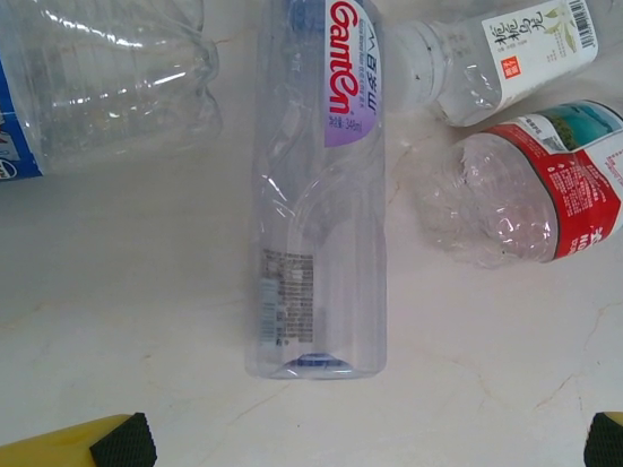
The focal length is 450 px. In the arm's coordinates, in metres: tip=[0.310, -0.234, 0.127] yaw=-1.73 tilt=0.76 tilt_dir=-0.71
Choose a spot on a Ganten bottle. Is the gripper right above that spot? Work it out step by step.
Ganten bottle: at (319, 226)
Where the gripper would land: (253, 394)
Error right in the image ≈ 0.013 m
Error up in the image ≈ 0.065 m
Image right, in the arm's axes = (cos(yaw), sin(yaw)) = (cos(-1.73), sin(-1.73)) = (-0.159, -0.987)
Image up, in the arm's axes = (-sin(yaw), cos(yaw)) = (0.987, -0.159)
Move = error right × image right + error up × image up = 0.013 × (-0.159, -0.987) + 0.065 × (0.987, -0.159) = (0.062, -0.023) m
Target = tip + move = (0.310, -0.234) + (0.062, -0.023) = (0.372, -0.257) m
Length of the move = √(0.062² + (-0.023)²) = 0.066 m
Lined up (within 0.02 m)? 0.066 ≥ 0.02, so no
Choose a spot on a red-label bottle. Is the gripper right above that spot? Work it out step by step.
Red-label bottle: at (562, 176)
Where the gripper would land: (253, 394)
Error right in the image ≈ 0.136 m
Error up in the image ≈ 0.101 m
Image right, in the arm's axes = (cos(yaw), sin(yaw)) = (cos(-1.73), sin(-1.73)) = (-0.159, -0.987)
Image up, in the arm's axes = (-sin(yaw), cos(yaw)) = (0.987, -0.159)
Move = error right × image right + error up × image up = 0.136 × (-0.159, -0.987) + 0.101 × (0.987, -0.159) = (0.078, -0.150) m
Target = tip + move = (0.310, -0.234) + (0.078, -0.150) = (0.388, -0.384) m
Length of the move = √(0.078² + (-0.150)²) = 0.169 m
Lined up (within 0.02 m)? 0.169 ≥ 0.02, so no
